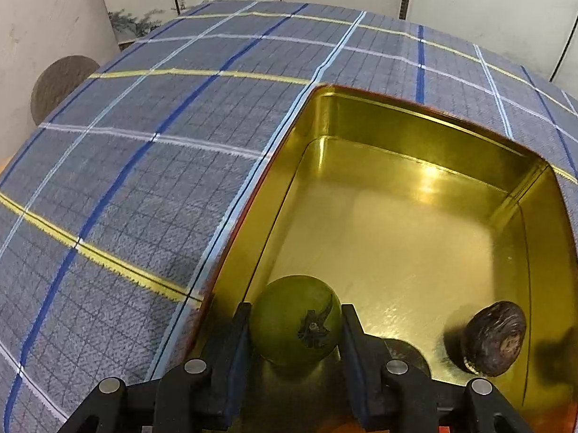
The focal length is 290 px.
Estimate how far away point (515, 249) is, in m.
0.160
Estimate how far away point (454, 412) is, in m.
0.062
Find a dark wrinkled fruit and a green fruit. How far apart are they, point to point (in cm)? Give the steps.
Dark wrinkled fruit: at (494, 335), depth ≈ 10.7 cm
Green fruit: at (294, 326), depth ≈ 9.6 cm
Difference in the image plane ≈ 9.5 cm
Depth difference = 10.7 - 9.6 = 1.1 cm
Straight-line distance = √(difference in the image plane² + depth difference²) = √(9.5² + 1.1²) = 9.6 cm
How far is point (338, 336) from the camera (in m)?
0.103
